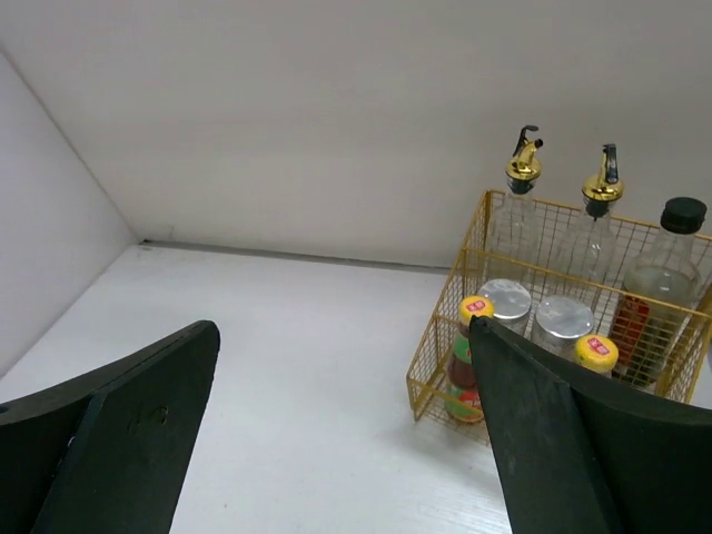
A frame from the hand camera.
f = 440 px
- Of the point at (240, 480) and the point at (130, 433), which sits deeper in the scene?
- Of the point at (240, 480) and the point at (130, 433), the one sitting further away is the point at (240, 480).
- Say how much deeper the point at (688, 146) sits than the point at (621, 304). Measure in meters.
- How much farther the point at (688, 146) is than the point at (621, 304) from the camera: 0.082 metres.
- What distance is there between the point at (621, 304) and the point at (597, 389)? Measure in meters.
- The direct distance between the point at (621, 304) and the point at (597, 389) works out to 0.436 metres.
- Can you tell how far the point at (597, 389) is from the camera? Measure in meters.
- By my estimate, the point at (597, 389) is 0.083 metres from the camera.
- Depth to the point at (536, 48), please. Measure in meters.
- Relative to the camera, the point at (536, 48) sits at a depth of 0.508 metres.
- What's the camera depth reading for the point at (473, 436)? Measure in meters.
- The point at (473, 436) has a depth from the camera of 0.555 metres.
